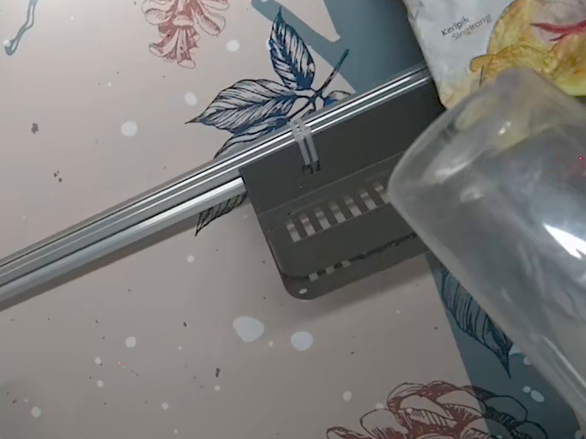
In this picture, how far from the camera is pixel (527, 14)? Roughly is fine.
20 inches

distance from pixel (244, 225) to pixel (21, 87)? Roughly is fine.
11 inches

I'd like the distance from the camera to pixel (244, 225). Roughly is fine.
25 inches

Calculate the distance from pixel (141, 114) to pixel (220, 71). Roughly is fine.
4 inches

